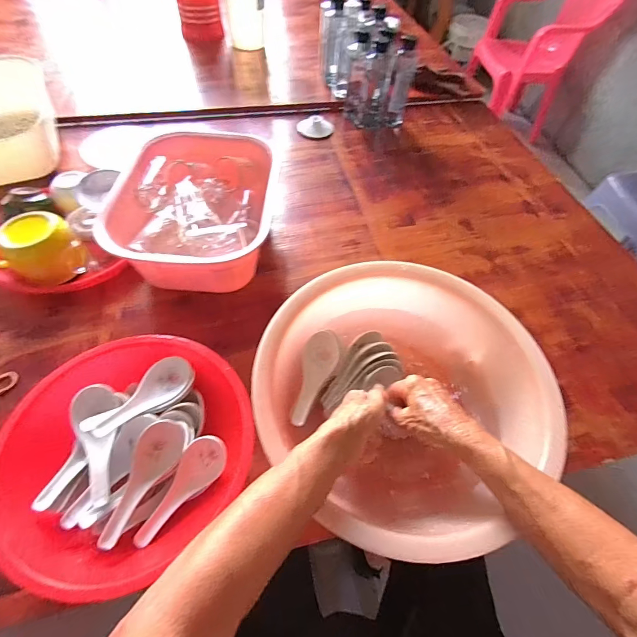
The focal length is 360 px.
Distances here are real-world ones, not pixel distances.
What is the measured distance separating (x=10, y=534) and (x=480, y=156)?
0.993 metres

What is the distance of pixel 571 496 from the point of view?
0.285 metres

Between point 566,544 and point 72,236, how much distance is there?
69.3 cm

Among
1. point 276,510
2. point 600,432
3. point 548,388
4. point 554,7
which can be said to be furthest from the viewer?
point 554,7

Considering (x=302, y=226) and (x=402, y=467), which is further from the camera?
(x=302, y=226)

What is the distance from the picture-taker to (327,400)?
461 mm

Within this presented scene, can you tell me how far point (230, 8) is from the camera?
101.2 cm

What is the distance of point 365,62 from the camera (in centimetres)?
77.9

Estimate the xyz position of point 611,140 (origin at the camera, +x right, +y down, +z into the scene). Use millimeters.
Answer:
(1165, -708, 1417)

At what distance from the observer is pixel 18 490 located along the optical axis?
353 mm

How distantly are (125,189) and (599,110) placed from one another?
5.970 feet

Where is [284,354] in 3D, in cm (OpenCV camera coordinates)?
(-4.0, 4.3, 42.4)

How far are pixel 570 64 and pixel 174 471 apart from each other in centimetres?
210.6

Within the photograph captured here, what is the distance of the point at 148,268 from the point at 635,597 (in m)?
0.587

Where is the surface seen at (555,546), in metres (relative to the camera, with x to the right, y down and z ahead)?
(0.183, 0.177, 0.276)

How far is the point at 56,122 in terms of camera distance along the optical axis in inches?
29.92

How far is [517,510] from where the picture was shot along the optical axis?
0.304 m

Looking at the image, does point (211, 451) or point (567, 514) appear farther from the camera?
point (211, 451)

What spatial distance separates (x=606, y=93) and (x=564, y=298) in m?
1.395

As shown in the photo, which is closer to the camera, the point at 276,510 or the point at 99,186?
the point at 276,510

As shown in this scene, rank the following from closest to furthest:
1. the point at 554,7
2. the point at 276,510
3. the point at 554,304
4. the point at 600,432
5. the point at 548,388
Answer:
the point at 276,510 < the point at 548,388 < the point at 600,432 < the point at 554,304 < the point at 554,7

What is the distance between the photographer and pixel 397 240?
655 mm

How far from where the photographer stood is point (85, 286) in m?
0.550
